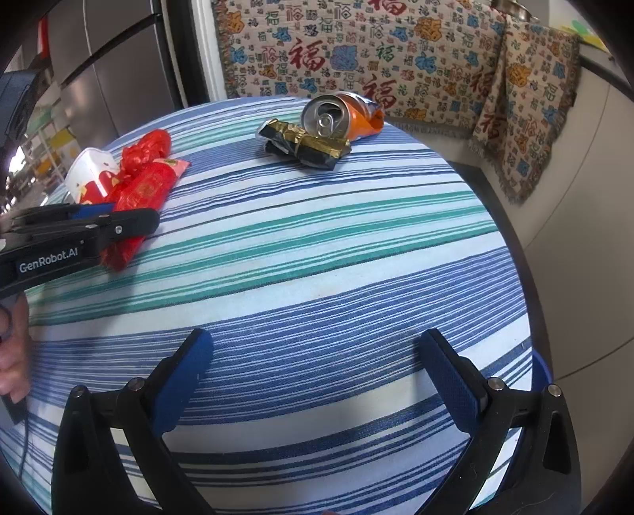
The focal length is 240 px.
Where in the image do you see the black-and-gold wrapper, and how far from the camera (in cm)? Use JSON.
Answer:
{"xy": [305, 144], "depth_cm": 17.5}

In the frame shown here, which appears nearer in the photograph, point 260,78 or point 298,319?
point 298,319

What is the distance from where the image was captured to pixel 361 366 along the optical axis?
0.333 ft

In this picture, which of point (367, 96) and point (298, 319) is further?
point (367, 96)

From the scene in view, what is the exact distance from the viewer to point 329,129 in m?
0.199

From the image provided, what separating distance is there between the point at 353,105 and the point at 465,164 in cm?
90.9

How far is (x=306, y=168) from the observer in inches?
7.64

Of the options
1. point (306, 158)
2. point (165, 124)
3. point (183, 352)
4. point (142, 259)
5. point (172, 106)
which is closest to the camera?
point (183, 352)

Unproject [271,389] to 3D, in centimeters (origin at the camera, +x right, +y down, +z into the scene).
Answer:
(-1.9, 5.6, 9.6)

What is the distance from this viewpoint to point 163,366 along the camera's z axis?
71 mm

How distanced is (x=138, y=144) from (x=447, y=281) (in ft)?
1.002

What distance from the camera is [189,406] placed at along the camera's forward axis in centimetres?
8.8

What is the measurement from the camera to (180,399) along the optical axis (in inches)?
2.74

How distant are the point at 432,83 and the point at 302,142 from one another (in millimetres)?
751

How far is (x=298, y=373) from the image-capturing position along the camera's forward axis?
100 mm

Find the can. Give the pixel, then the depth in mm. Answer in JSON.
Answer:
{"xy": [337, 115], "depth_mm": 195}

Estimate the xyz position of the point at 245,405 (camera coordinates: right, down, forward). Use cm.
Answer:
(-3.0, 6.3, 9.0)

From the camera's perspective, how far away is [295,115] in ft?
0.891

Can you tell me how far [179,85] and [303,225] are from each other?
89.7 cm
